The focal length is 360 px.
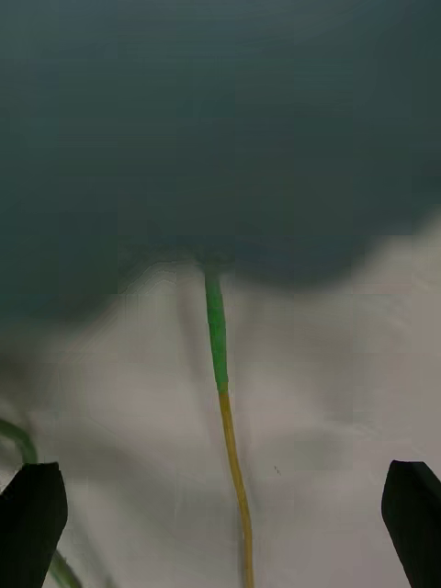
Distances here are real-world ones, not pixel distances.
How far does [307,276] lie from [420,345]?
0.040m

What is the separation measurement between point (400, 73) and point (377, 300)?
61 millimetres

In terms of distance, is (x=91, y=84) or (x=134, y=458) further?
(x=134, y=458)

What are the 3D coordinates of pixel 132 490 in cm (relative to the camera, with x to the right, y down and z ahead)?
(-2.9, 6.9, 12.6)

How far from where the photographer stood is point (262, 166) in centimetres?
10.2

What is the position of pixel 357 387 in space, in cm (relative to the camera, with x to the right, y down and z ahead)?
(4.4, 2.9, 11.2)

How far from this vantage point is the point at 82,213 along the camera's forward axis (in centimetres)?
10.7

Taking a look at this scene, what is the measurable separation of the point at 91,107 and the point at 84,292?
5.4 cm

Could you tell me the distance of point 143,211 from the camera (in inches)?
4.19

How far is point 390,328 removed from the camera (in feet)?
0.353

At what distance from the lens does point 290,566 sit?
13.1 cm

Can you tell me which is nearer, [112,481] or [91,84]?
[91,84]

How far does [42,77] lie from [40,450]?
0.119 meters

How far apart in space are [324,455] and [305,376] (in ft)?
0.097

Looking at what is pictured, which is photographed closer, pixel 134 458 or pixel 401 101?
pixel 401 101

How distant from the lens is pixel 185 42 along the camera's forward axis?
95 mm

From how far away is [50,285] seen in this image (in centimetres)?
11.3

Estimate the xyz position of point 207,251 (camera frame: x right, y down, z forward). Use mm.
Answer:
(-3, -13, 108)

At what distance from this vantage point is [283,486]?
12.3 centimetres

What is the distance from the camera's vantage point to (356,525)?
0.410 feet

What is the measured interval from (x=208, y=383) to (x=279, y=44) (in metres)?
0.099
